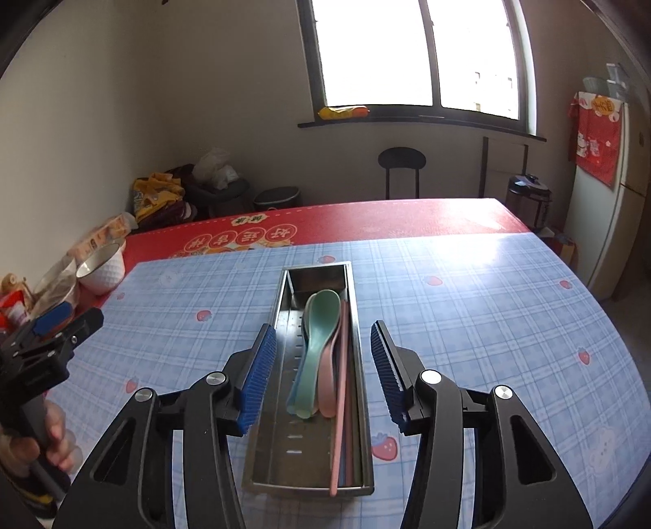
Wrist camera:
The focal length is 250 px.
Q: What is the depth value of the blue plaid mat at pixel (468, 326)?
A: 27.3 centimeters.
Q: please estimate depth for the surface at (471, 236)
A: 44.2 centimeters.
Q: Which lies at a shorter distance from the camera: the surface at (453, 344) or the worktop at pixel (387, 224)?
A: The surface at (453, 344).
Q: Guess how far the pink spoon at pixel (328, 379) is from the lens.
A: 22.3 centimeters.
